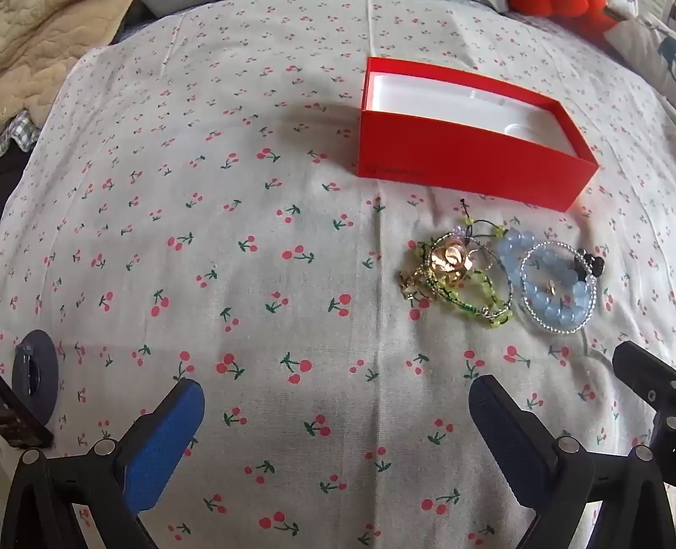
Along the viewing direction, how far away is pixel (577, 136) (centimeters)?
About 17.3 centimeters from the camera.
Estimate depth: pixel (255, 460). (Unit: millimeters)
I'd estimate 128 millimeters.
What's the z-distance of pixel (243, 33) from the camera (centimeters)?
31.5 centimeters.
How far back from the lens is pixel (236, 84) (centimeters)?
Roughly 26.9 centimeters.
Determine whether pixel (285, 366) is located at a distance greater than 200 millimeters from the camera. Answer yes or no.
No
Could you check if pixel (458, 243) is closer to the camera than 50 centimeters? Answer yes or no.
Yes
